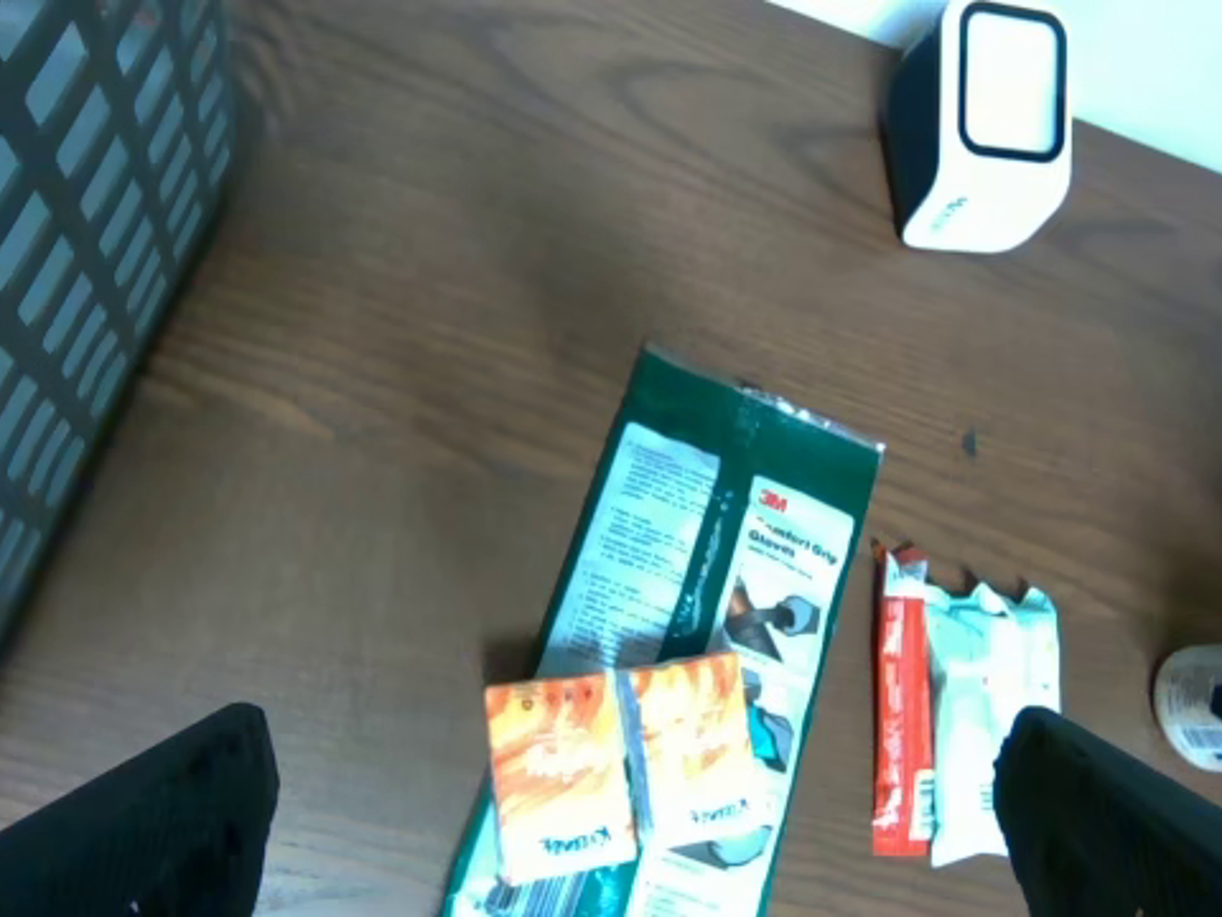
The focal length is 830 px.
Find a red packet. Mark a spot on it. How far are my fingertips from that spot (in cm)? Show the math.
Where the fingertips would meet: pixel (623, 753), depth ~ 9.5 cm
Red packet: pixel (905, 788), depth ~ 39.6 cm
Forward = object depth - fingertip depth = 39.6 - 9.5 = 30.1 cm
Right of the fingertips ~ 13.3 cm
Down from the fingertips ~ 12.4 cm
Distance = sqrt(forward**2 + right**2 + down**2) = sqrt(30.1**2 + 13.3**2 + 12.4**2) = 35.2 cm
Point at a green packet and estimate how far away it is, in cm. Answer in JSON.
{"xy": [716, 536], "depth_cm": 40.9}
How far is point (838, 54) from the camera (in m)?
0.534
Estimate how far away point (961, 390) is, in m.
0.483
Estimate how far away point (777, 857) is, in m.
0.379
